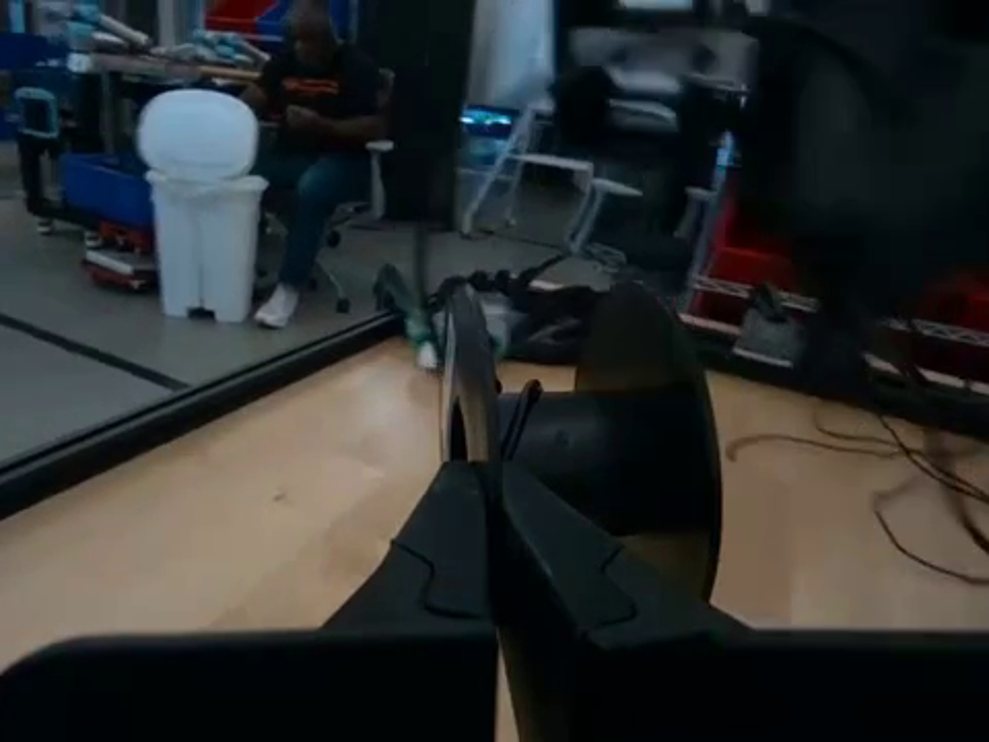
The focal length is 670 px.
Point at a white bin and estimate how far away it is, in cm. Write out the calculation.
Location: (207, 213)
Opposite edges: (201, 309), (206, 183)
Span in the image = √((206 - 201)² + (309 - 183)²) = 126 px
Real span ≈ 53.6 cm
Distance = focal length × real span / span in the image = 670 × 53.6 / 126 = 285.0 cm
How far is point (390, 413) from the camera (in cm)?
46.7
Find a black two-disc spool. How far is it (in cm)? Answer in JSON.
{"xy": [619, 435], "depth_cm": 14.3}
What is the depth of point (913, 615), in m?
0.32
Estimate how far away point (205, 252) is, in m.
2.76
